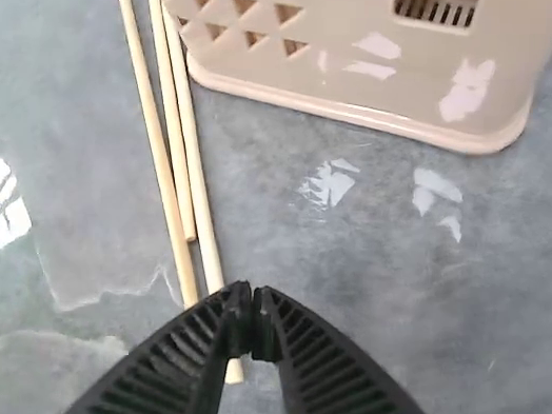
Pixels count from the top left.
Quick check: how far is the surface at (371, 13) from the basket located at (365, 62)?
Answer:
The distance of the surface at (371, 13) from the basket located at (365, 62) is about 23 millimeters.
I need to know: is the basket located at (365, 62) over 310 millimeters from the camera?
Answer:
No
Distance from camera to the surface at (347, 381): does it exceed 50 millimeters?
Answer:
Yes
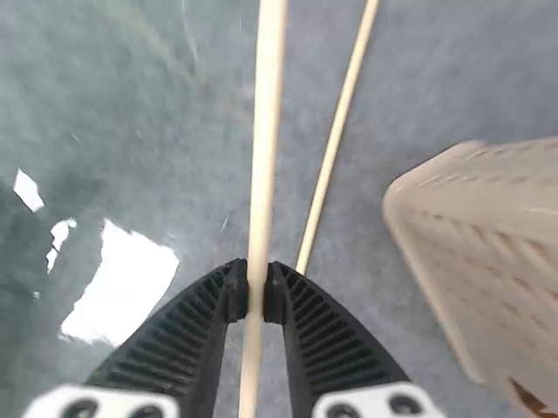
Quick check: how far is the surface at (55, 15) from the surface at (129, 194)?
Answer:
The distance of the surface at (55, 15) from the surface at (129, 194) is about 104 millimeters.
I need to know: is the surface at (55, 15) over 300 millimeters from the camera?
Answer:
No
Distance from camera to the surface at (52, 45): does it exceed 100 millimeters?
Answer:
Yes
